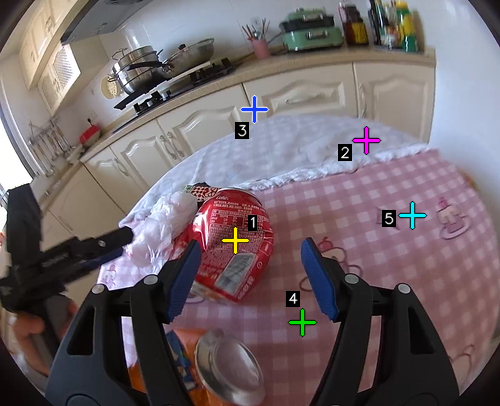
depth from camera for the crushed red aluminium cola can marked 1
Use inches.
Approximately 6.3 inches.

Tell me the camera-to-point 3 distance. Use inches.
Approximately 26.8 inches.

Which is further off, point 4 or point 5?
Point 5.

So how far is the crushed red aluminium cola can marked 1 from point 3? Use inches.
Approximately 24.7 inches.

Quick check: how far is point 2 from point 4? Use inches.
Approximately 10.1 inches.

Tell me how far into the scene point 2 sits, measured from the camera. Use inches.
Approximately 9.7 inches.

